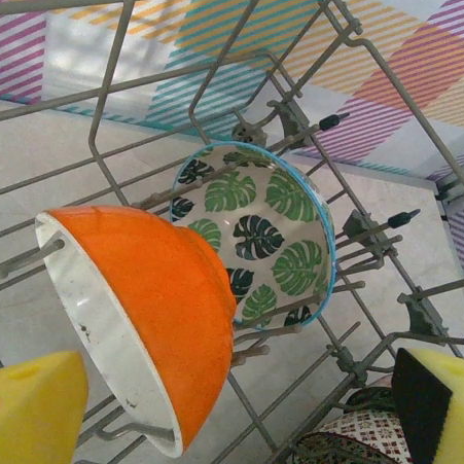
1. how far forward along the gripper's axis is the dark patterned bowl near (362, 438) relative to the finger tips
about 7.7cm
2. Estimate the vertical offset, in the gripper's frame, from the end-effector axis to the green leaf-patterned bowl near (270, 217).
down: 5.2cm
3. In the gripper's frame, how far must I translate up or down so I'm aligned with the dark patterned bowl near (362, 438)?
down: 13.3cm
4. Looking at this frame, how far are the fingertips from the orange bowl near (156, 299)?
about 5.6cm
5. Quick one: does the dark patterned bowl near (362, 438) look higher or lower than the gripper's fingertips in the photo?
lower
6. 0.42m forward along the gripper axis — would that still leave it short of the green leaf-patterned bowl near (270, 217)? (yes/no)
no
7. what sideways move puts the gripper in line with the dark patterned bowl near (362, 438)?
right: 6.9cm
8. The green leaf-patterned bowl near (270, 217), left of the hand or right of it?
right
